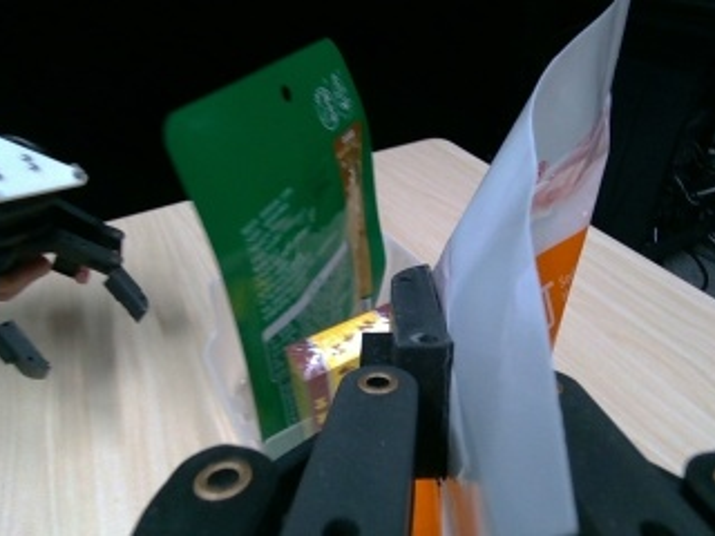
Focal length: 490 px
Input: Compare the spot at pixel (622,307) with the spot at pixel (45,461): which one is closer to the camera? Use a full sentence.
Output: From the camera's viewpoint, the closer of the spot at pixel (622,307) and the spot at pixel (45,461) is the spot at pixel (45,461).
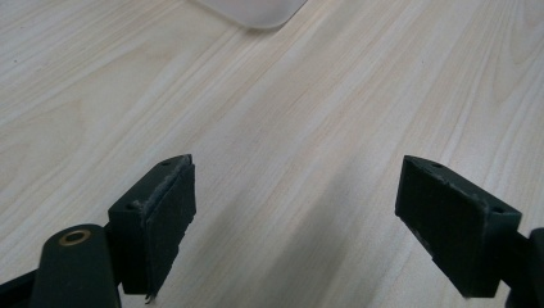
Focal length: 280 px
Input: Compare the spot at pixel (28,180) with the spot at pixel (330,58): which one is closer to the camera? Use a full sentence.
Output: From the camera's viewpoint, the closer of the spot at pixel (28,180) and the spot at pixel (330,58) is the spot at pixel (28,180).
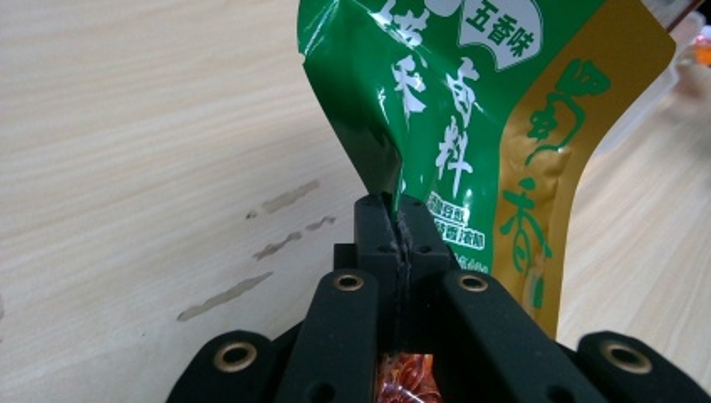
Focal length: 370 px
Input: Compare the spot at pixel (554,350) with the spot at pixel (411,210): which one is closer to the camera? Use a full sentence.
Output: From the camera's viewpoint, the closer of the spot at pixel (554,350) and the spot at pixel (411,210) is the spot at pixel (554,350).
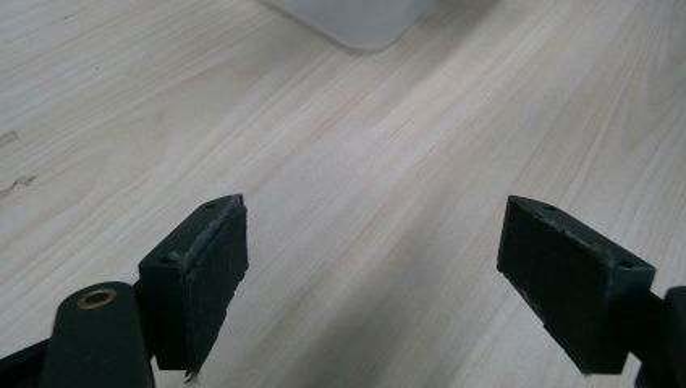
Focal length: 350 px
Input: Compare the spot at pixel (479,34) with the spot at pixel (2,267): which one is closer to the camera? Use a full sentence.
Output: From the camera's viewpoint, the closer of the spot at pixel (479,34) and the spot at pixel (2,267) is the spot at pixel (2,267).
